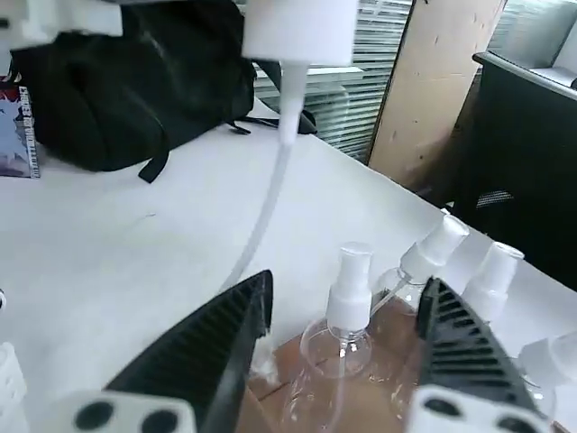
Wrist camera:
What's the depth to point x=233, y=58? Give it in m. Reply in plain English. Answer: Point x=233, y=58 sits about 0.619 m away.
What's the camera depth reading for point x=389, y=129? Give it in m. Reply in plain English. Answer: Approximately 1.224 m.
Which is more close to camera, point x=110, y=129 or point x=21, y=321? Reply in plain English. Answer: point x=21, y=321
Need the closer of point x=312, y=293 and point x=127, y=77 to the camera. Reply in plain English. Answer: Point x=312, y=293.
